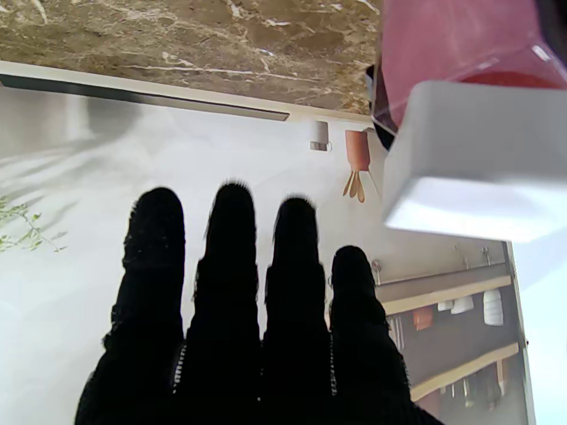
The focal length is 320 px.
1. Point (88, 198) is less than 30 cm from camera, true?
Nope.
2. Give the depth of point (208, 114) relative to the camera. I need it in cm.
Approximately 63.4 cm.
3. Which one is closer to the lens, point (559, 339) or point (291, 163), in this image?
Point (291, 163).
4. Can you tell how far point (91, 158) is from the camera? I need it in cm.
Approximately 54.1 cm.
